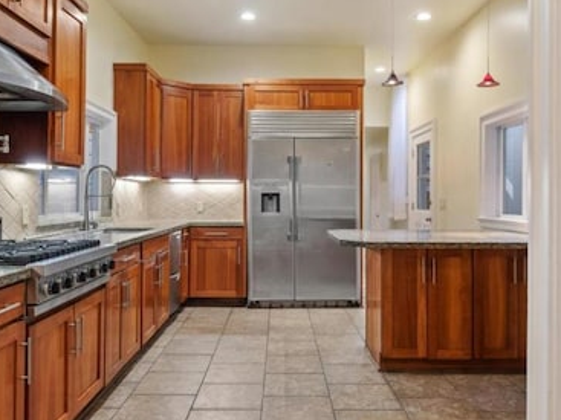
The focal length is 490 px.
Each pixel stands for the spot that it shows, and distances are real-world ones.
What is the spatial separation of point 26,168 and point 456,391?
308 cm

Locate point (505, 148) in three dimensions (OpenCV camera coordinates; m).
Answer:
(2.15, -0.59, 4.68)

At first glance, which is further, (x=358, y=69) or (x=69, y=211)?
(x=358, y=69)

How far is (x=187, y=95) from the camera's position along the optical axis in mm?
5555

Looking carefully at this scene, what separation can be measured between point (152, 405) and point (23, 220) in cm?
141

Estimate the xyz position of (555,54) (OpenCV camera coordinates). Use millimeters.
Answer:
(856, -486, 1516)

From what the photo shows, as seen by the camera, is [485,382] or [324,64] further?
[324,64]

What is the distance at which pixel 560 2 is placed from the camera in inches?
59.5

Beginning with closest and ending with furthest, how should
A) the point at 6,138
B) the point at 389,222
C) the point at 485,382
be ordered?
1. the point at 6,138
2. the point at 485,382
3. the point at 389,222

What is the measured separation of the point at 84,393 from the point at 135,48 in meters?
4.06

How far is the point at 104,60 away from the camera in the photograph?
4616mm

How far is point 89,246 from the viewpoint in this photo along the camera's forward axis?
2660 mm

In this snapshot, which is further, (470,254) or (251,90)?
(251,90)

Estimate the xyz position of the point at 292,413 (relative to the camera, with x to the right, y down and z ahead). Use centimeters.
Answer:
(7, 113, 278)

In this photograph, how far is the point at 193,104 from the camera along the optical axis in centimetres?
558

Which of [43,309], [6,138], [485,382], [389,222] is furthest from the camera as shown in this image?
[389,222]

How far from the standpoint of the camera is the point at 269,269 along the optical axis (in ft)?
17.6

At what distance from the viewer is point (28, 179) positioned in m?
3.21

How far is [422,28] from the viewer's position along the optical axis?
540 cm

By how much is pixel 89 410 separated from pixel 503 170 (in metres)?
4.02

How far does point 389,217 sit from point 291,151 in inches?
167

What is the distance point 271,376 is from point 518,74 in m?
3.06

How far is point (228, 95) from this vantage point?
18.3 feet
